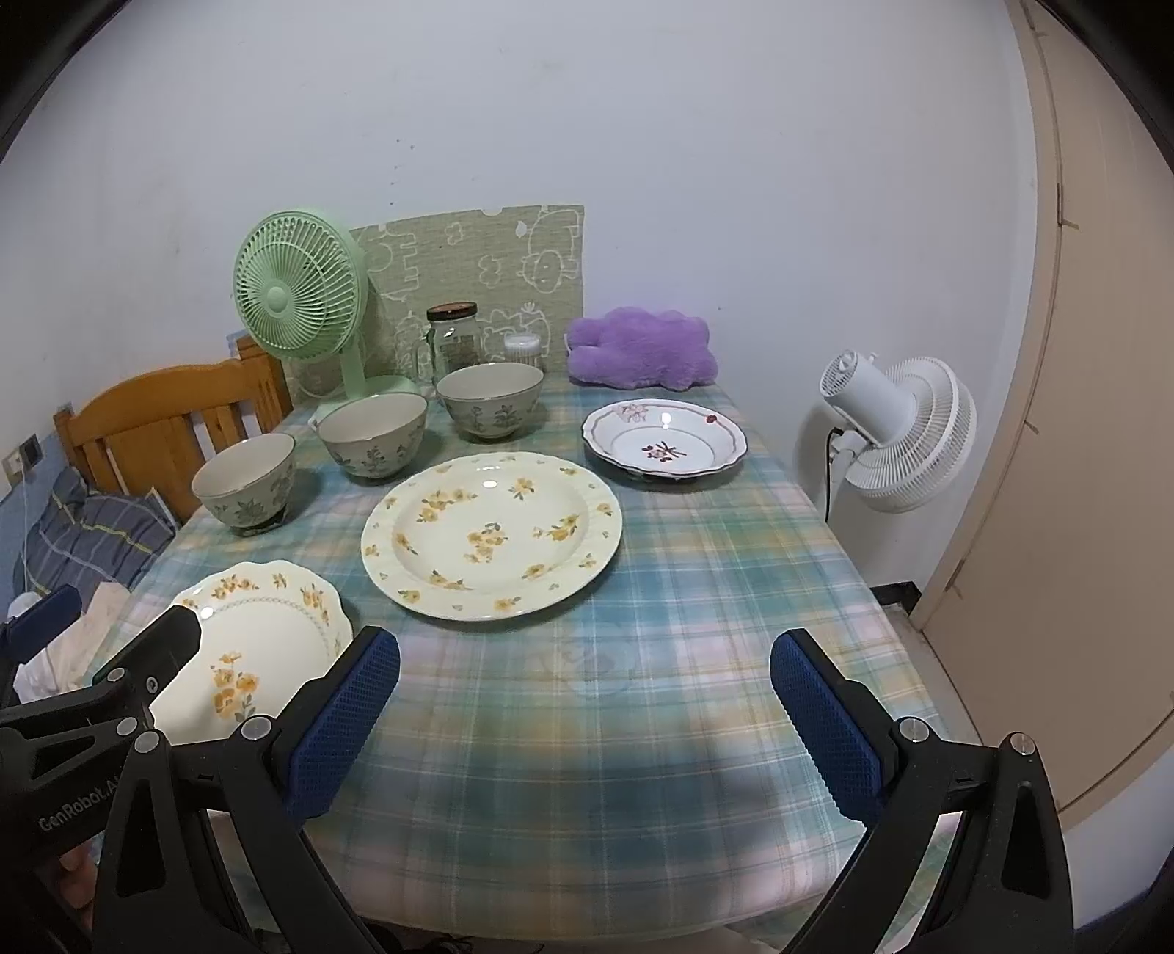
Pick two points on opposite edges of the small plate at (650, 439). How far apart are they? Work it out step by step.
Actual span: about 17.4 cm
Edge pixels: (583, 430), (746, 447)
Span in the image = sqrt((746 - 583)^2 + (447 - 430)^2) = 164 px
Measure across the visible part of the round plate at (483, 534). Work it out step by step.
Actual span: about 20.1 cm
Edge pixels: (362, 557), (621, 514)
Span in the image = sqrt((621 - 362)^2 + (557 - 514)^2) = 263 px
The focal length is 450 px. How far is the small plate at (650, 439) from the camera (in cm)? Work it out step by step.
Depth = focal length * actual span / span in the image = 450 * 17.4 / 164 = 47.7 cm
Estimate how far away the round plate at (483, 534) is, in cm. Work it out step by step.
Depth = focal length * actual span / span in the image = 450 * 20.1 / 263 = 34.4 cm
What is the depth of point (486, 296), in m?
0.655
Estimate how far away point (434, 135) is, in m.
0.491
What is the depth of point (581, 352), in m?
0.648
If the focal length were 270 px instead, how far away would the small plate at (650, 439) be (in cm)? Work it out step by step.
Depth = focal length * actual span / span in the image = 270 * 17.4 / 164 = 28.6 cm
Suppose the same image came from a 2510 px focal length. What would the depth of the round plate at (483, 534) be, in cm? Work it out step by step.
Depth = focal length * actual span / span in the image = 2510 * 20.1 / 263 = 191.8 cm
